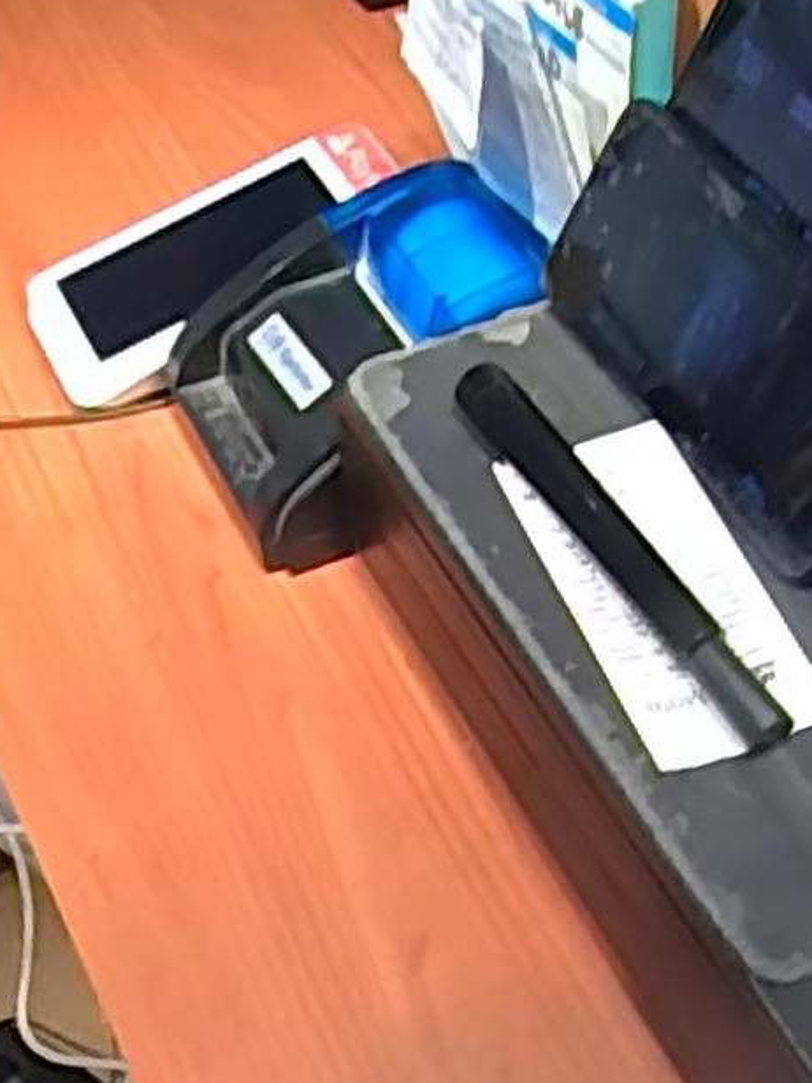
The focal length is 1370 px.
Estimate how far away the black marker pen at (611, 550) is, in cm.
41.3
